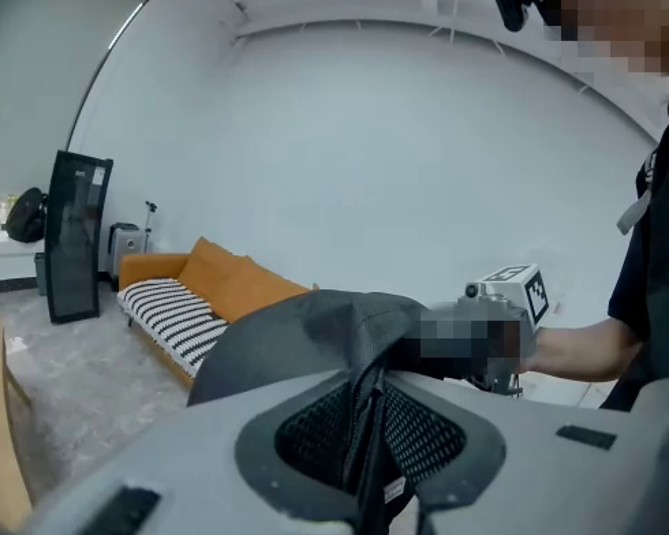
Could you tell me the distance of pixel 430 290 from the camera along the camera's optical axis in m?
1.023

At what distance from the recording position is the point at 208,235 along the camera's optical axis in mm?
1550

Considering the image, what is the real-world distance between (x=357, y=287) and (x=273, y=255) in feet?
1.934

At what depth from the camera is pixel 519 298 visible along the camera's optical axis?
0.191m

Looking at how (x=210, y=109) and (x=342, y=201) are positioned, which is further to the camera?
(x=210, y=109)

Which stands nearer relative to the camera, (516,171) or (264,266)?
(516,171)

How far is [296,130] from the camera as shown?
1282 millimetres

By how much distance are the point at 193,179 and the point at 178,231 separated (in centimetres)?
47.9

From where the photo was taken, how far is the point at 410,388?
80 millimetres

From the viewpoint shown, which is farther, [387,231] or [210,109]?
[210,109]

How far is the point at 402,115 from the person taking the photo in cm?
104.6

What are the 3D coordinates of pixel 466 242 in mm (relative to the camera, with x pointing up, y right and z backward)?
(139, 695, -955)

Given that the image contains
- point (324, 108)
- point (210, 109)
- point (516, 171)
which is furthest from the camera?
point (210, 109)

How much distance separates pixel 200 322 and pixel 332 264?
2.605 feet

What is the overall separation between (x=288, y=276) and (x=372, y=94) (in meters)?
1.306

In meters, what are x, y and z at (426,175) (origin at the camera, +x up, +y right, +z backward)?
(0.519, 0.499, -1.016)

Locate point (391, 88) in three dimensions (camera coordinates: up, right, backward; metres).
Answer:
(1.174, 0.328, -1.057)

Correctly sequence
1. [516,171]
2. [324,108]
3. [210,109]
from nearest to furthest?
[516,171] → [324,108] → [210,109]

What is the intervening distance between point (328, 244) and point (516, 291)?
1.069m

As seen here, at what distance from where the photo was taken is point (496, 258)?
2.942 feet

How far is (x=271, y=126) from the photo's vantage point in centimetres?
135.4

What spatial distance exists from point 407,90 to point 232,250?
1.611 meters

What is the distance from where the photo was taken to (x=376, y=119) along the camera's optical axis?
43.34 inches
